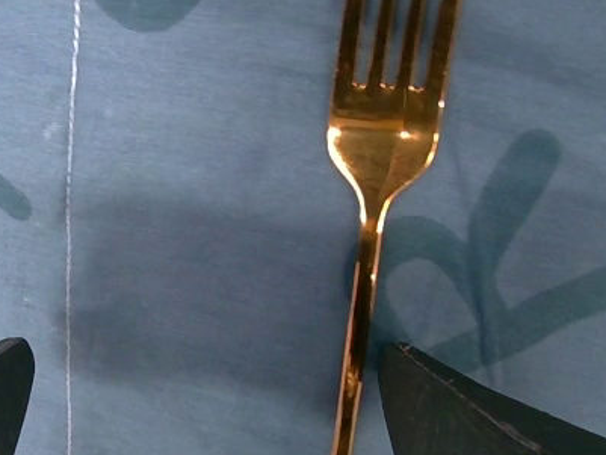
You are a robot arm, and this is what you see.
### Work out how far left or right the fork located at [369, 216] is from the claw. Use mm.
Right: 38 mm.

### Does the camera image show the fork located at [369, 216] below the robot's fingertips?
No.

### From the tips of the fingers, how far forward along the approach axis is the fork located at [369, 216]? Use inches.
0.6 in.

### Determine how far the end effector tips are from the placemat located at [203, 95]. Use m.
0.062 m.

